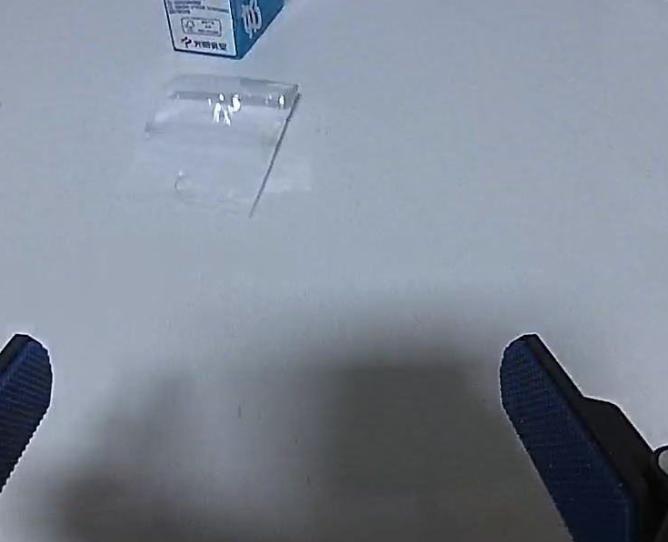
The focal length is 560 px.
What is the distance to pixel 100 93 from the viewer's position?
0.257 metres

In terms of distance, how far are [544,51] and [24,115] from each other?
11.29 inches

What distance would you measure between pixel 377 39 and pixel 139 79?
130mm

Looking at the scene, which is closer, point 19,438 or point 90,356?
point 19,438

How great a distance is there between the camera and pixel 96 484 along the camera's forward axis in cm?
15.1

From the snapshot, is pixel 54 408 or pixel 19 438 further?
pixel 54 408

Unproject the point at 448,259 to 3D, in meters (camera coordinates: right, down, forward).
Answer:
(0.042, -0.004, 0.203)

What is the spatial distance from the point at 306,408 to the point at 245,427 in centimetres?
1.9

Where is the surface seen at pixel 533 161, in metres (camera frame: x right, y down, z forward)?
(0.089, -0.046, 0.234)

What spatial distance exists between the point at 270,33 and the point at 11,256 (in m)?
0.183

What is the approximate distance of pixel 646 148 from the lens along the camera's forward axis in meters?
0.241

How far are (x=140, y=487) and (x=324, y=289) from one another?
0.091 meters

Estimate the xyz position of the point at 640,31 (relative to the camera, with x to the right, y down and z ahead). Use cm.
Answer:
(21.0, -15.0, 30.9)

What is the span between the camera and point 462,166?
23.1 centimetres

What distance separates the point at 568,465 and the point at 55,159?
0.234 meters

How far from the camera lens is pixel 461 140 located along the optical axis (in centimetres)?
24.0

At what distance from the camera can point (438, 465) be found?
16.0cm

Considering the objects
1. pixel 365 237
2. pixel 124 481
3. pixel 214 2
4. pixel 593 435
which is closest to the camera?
pixel 593 435

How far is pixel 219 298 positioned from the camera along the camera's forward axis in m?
0.192

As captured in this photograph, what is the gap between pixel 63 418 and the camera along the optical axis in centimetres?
16.3

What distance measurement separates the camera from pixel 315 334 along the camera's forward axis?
0.185 m

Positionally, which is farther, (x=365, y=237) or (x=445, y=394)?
(x=365, y=237)

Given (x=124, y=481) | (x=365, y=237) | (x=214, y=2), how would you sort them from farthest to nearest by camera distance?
(x=214, y=2), (x=365, y=237), (x=124, y=481)
